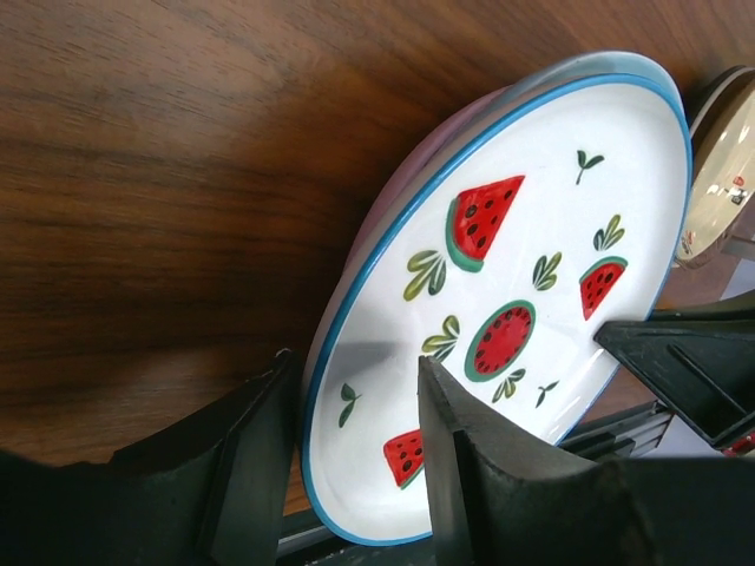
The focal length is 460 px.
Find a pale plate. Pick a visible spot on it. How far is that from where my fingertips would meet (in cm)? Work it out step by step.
Where the fingertips would meet: pixel (359, 363), depth ≈ 14.8 cm
Pale plate: pixel (622, 215), depth ≈ 20.5 cm
Ahead = object depth - fingertip depth = 20.5 - 14.8 = 5.7 cm
Right of the fingertips ≈ 11.5 cm
Down from the fingertips ≈ -5.7 cm
Straight-line distance = √(ahead² + right² + down²) = √(5.7² + 11.5² + (-5.7)²) = 14.0 cm
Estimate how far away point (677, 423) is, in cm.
76.0
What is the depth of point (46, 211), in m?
0.11
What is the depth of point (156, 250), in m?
0.13
